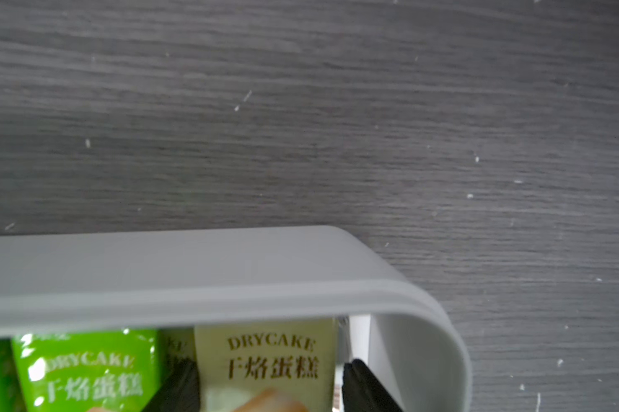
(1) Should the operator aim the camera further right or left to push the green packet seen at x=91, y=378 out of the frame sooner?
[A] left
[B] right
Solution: B
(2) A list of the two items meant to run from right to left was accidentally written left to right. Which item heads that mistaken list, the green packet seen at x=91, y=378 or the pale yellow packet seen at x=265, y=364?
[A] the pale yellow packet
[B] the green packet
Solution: B
